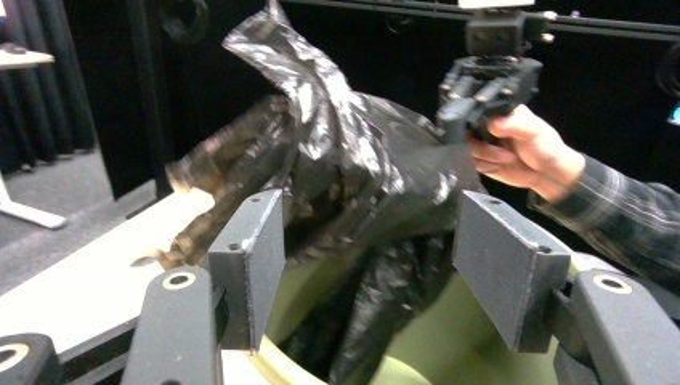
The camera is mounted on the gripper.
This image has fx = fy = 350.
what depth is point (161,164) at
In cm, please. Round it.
164 cm
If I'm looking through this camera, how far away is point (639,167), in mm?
1181 mm
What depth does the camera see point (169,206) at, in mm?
604 mm
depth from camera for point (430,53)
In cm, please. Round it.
123 cm
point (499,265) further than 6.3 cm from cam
yes
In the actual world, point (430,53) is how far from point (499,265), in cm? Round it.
129 cm
